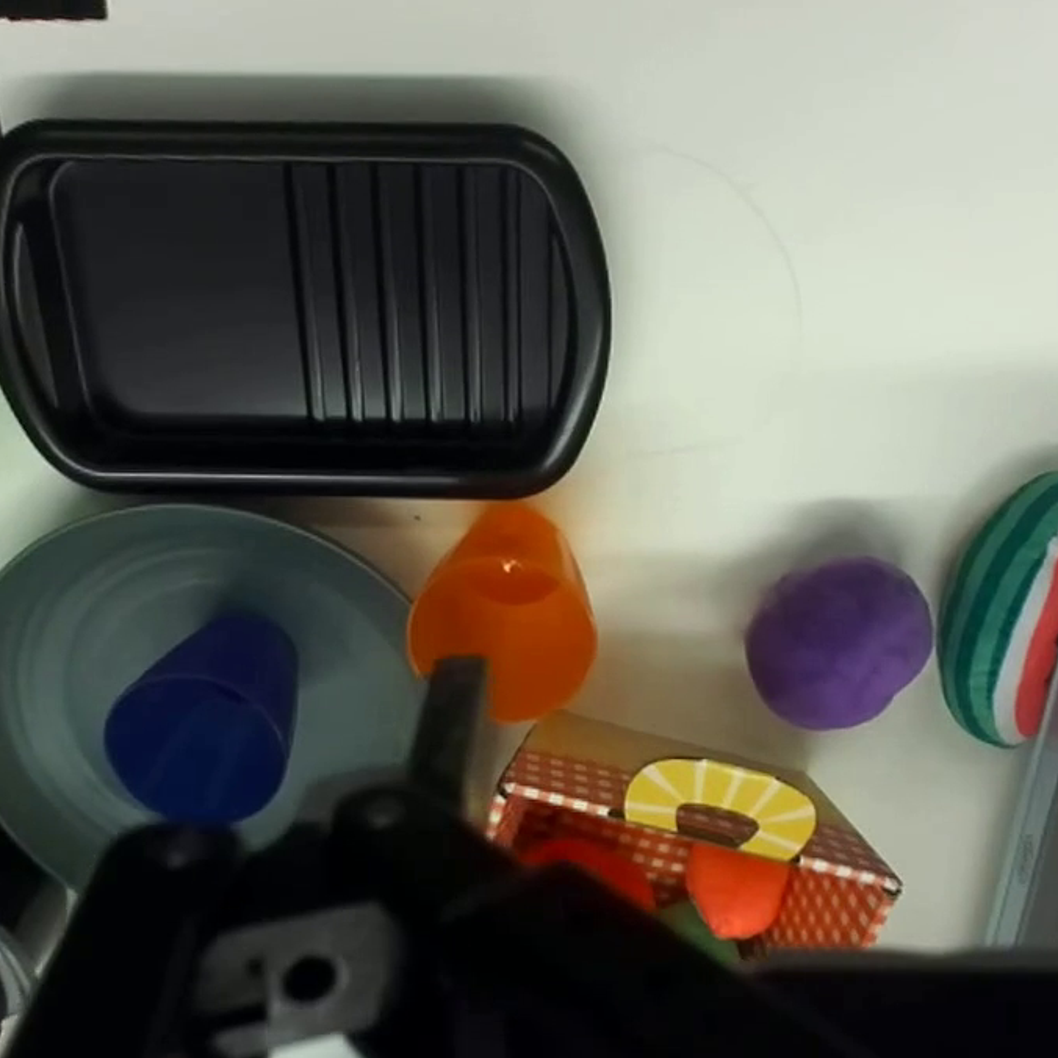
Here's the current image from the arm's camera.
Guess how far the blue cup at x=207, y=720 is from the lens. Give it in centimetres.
It's 47.6 centimetres away.
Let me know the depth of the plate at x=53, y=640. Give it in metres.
0.557 metres, roughly.
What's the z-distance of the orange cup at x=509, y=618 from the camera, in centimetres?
About 52.6 centimetres from the camera.
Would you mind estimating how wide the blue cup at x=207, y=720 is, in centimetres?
Something like 9.5 centimetres.
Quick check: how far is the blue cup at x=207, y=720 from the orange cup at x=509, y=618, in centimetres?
They're about 13.8 centimetres apart.
